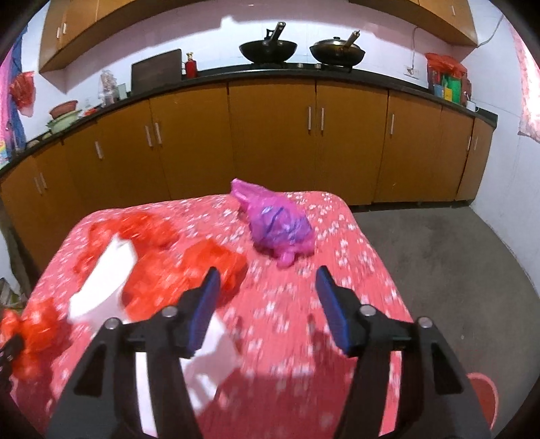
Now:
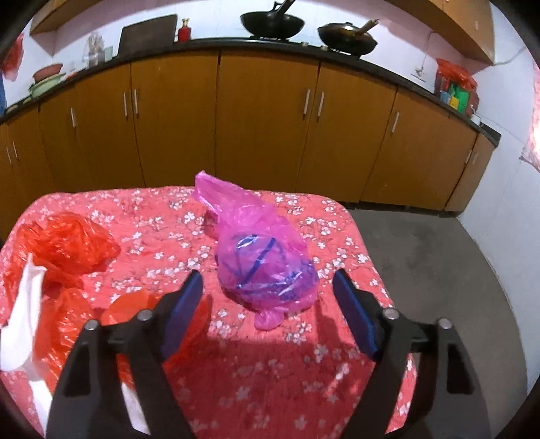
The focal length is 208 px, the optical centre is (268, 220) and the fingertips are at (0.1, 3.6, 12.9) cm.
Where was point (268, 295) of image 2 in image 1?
[282, 238]
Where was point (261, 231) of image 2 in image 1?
[275, 206]
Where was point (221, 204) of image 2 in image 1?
[250, 197]
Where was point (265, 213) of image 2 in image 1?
[278, 199]
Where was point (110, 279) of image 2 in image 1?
[174, 253]
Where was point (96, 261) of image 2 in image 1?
[163, 242]
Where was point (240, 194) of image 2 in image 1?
[261, 191]
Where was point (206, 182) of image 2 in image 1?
[239, 185]
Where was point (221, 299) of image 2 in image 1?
[254, 253]
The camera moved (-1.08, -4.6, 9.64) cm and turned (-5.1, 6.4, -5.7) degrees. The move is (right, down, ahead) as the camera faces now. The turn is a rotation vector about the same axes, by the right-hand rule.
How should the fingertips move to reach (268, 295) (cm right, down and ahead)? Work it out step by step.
Same point in image 1: (282, 238)
Lens distortion: small
Without the rotation = (282, 238) rotated by (5.1, -6.4, 5.7) degrees = (258, 220)
Shift in y = 220 − 295 = -75 px
Pixels from centre = 220 − 220 = 0 px
Depth = (focal length × move down − pixels from centre × move ahead) / shift = (208 × (-4.6) − 0 × 9.64) / (-75) = (-956.8 − 0) / (-75) = -956.8 / (-75) = 12.8 cm
Right of the camera ≈ -0.1 cm
Down from the camera ≈ 4.8 cm
Offset = (right, down, depth) − fingertips = (-0.1, 4.8, 12.8) − (0.1, 3.6, 12.9) = (-0.2, 1.2, -0.1) cm
Between the fingers? maybe
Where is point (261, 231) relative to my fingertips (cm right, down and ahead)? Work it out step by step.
Same point in image 1: (275, 206)
Lens distortion: small
Without the rotation = (275, 206) rotated by (5.1, -6.4, 5.7) degrees = (254, 187)
Shift in y = 187 − 231 = -44 px
Pixels from centre = 187 − 220 = -33 px
Depth = (focal length × move down − pixels from centre × move ahead) / shift = (208 × (-4.6) − (-33) × 9.64) / (-44) = (-956.8 − (-318.12)) / (-44) = -638.68 / (-44) = 14.5 cm
Right of the camera = (x − centre x) × depth / focal length = (261 − 268) × 14.5 / 208 = -0.5 cm
Down from the camera = (y − centre y) × depth / focal length = (231 − 220) × 14.5 / 208 = 0.8 cm
Offset = (right, down, depth) − fingertips = (-0.5, 0.8, 14.5) − (0.1, 3.6, 12.9) = (-0.6, -2.8, 1.6) cm
Between the fingers? no
